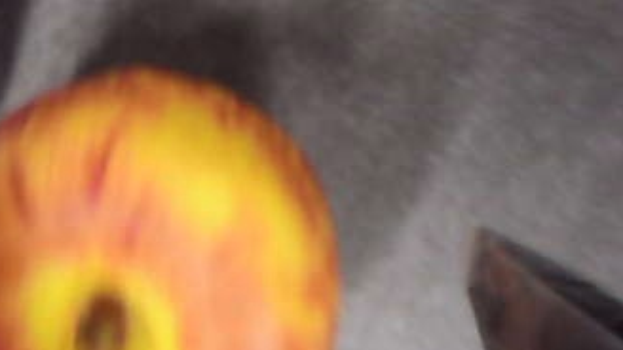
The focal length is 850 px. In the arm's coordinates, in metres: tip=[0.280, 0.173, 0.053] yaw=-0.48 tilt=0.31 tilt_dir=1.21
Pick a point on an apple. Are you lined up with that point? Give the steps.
Apple: pixel (114, 299)
Where the gripper would land: (185, 252)
Offset right in the image ≈ -0.008 m
Offset up in the image ≈ -0.002 m
Image right, in the arm's axes = (cos(yaw), sin(yaw)) = (cos(-0.48), sin(-0.48)) = (0.887, -0.462)
Image up, in the arm's axes = (-sin(yaw), cos(yaw)) = (0.462, 0.887)
Move = offset right × image right + offset up × image up = -0.008 × (0.887, -0.462) + (-0.002) × (0.462, 0.887) = (-0.008, 0.002) m
New position = tip + move = (0.280, 0.173) + (-0.008, 0.002) = (0.272, 0.175) m
Distance to move = √((-0.008)² + 0.002²) = 0.008 m
Lined up (within 0.02 m)? 0.008 < 0.02, so yes
